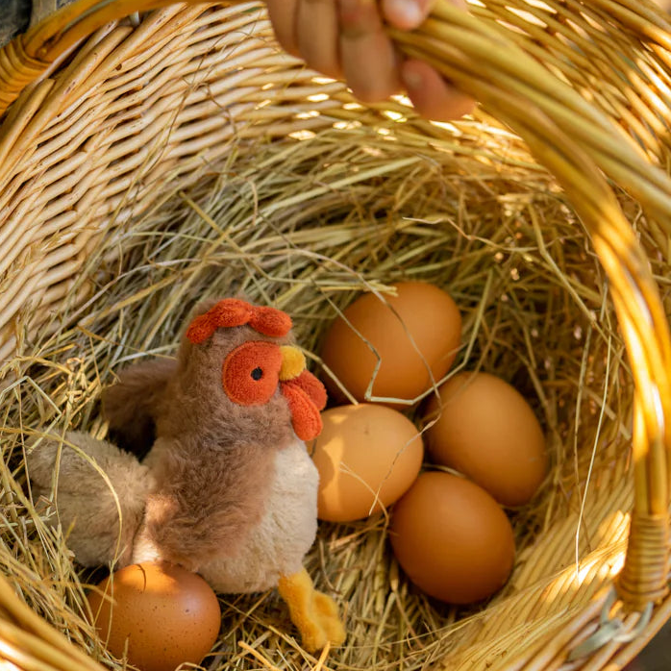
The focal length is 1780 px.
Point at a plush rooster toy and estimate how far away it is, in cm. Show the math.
Position in the image: (203, 464)
Endpoints: (191, 320), (310, 649)
Apparent size = sqrt((310 - 191)^2 + (649 - 320)^2) = 350 px
Actual size: about 13.5 cm
Depth = focal length * actual size / apparent size = 1780 * 13.5 / 350 = 68.7 cm
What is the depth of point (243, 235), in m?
0.784
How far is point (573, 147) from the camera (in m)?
0.560
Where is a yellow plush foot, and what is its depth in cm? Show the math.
Position in the image: (310, 611)
Endpoints: (287, 576), (333, 646)
Apparent size = sqrt((333 - 287)^2 + (646 - 576)^2) = 84 px
Actual size: about 3.3 cm
Depth = focal length * actual size / apparent size = 1780 * 3.3 / 84 = 69.9 cm
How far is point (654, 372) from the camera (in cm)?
55.6
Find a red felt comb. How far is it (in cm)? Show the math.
Position in the image: (238, 319)
Endpoints: (191, 322), (287, 317)
Apparent size = sqrt((287 - 191)^2 + (322 - 317)^2) = 96 px
Actual size: about 3.8 cm
Depth = focal length * actual size / apparent size = 1780 * 3.8 / 96 = 70.5 cm
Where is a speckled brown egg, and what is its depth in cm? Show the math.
Position in the image: (156, 616)
Endpoints: (87, 600), (218, 632)
Apparent size = sqrt((218 - 87)^2 + (632 - 600)^2) = 135 px
Actual size: about 5.0 cm
Depth = focal length * actual size / apparent size = 1780 * 5.0 / 135 = 65.9 cm
